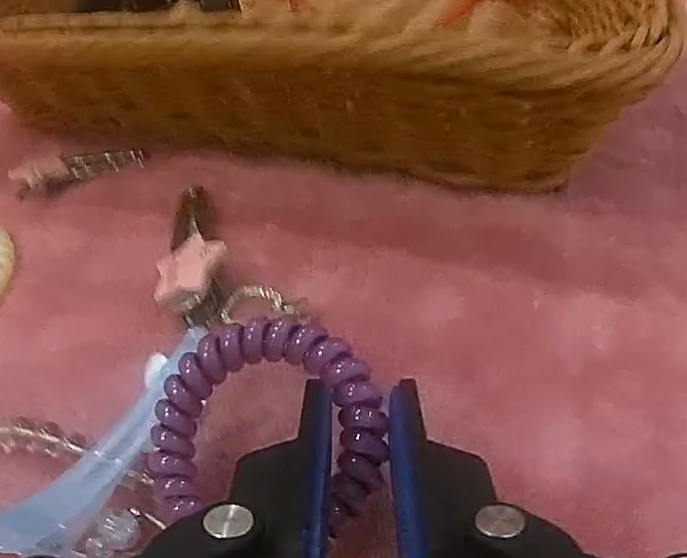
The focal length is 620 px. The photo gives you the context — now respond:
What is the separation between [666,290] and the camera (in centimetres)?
15.3

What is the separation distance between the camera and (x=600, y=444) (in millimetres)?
126

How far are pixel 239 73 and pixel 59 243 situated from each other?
83 millimetres

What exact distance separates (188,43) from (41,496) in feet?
0.394

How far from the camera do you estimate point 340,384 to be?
0.121m

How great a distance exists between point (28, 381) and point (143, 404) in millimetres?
38

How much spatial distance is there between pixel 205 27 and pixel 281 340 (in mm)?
87

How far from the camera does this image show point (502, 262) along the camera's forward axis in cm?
16.6

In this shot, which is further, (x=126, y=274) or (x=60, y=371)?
(x=126, y=274)

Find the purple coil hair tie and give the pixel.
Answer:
(264,404)

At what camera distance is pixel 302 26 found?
14.6cm

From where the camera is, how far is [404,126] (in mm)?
167

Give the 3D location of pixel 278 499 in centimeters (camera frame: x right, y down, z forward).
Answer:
(-0.9, 3.1, 8.3)

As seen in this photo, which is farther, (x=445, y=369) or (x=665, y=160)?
(x=665, y=160)

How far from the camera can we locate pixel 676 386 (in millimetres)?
133

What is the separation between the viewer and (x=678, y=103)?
214 millimetres

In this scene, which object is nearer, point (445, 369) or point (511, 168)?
point (445, 369)

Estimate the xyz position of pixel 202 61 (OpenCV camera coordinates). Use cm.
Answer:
(-3.8, -5.7, 15.3)
